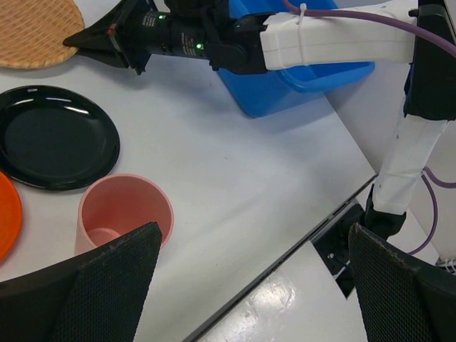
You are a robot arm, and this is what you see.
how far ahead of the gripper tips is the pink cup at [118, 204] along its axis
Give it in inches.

5.2 inches.

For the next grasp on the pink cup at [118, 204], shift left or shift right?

Left.

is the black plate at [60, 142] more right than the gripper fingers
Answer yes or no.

No.

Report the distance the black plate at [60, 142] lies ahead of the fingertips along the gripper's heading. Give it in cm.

22.6 centimeters.

